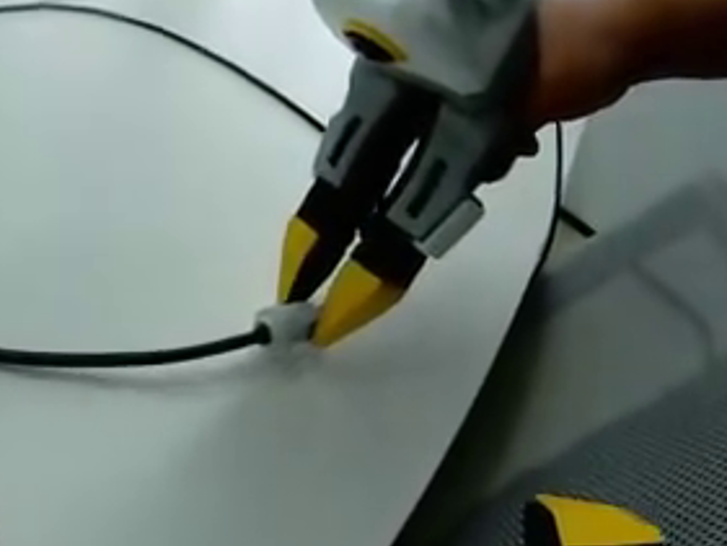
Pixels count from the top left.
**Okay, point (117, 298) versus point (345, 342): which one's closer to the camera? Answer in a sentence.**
Between point (117, 298) and point (345, 342), the one that comes first in depth is point (117, 298).

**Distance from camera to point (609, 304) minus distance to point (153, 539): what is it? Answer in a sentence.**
The camera's distance to point (609, 304) is greater than its distance to point (153, 539) by 20.1 centimetres.

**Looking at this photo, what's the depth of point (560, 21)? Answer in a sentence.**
The distance between the camera and point (560, 21) comes out to 22.3 centimetres.

